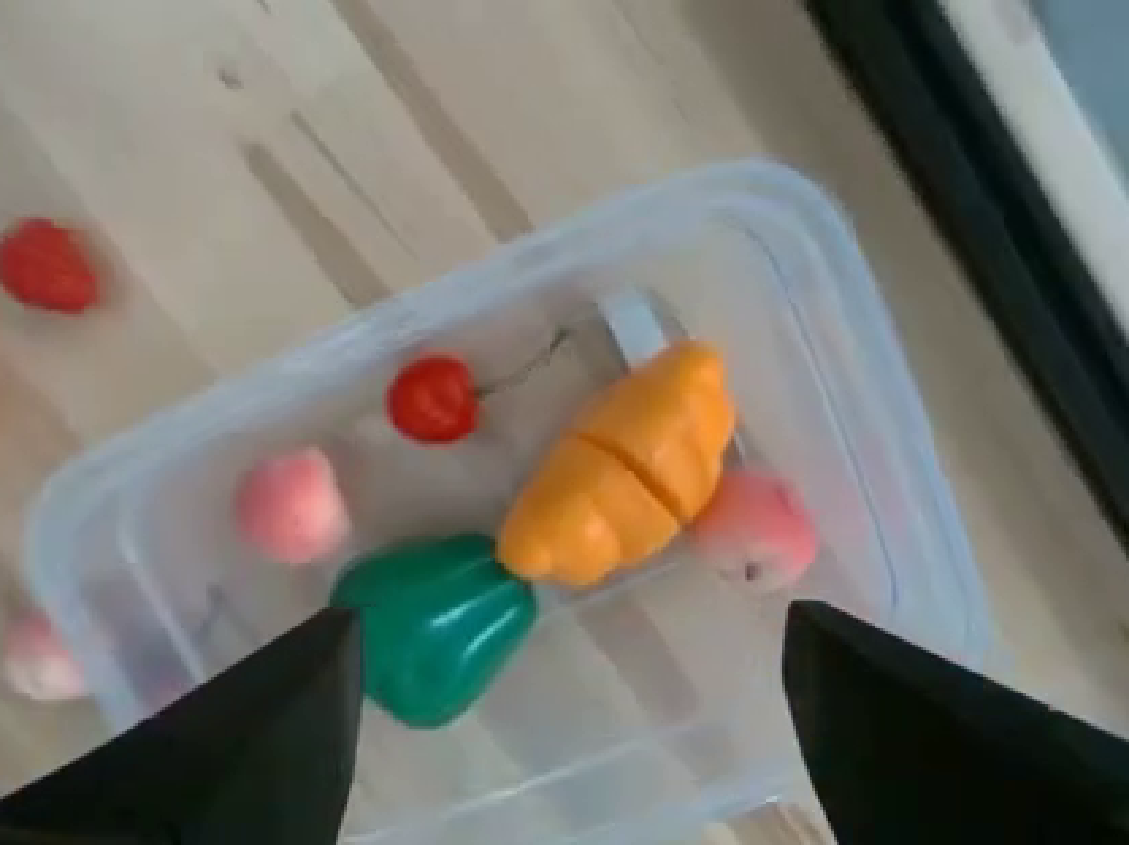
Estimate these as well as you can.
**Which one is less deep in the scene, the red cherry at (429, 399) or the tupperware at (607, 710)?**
red cherry

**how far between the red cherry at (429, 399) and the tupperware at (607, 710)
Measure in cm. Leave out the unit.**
11.5

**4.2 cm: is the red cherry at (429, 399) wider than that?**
No.

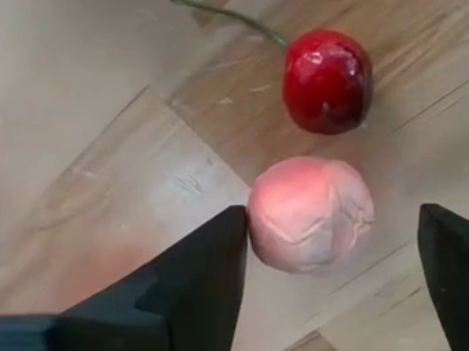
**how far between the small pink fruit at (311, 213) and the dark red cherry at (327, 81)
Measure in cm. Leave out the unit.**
2.8

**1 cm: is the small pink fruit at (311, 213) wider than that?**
Yes.

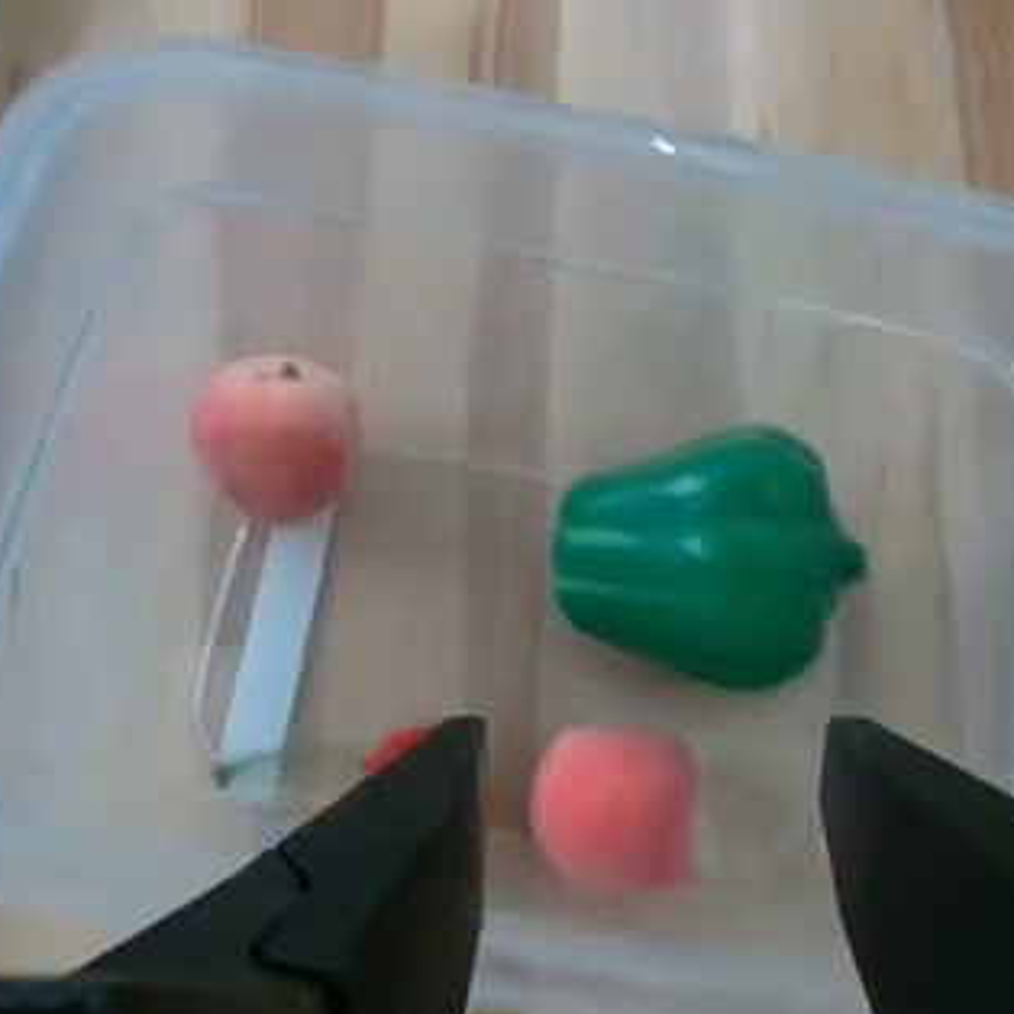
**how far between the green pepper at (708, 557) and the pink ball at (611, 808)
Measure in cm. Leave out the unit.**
4.7

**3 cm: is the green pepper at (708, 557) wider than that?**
Yes.

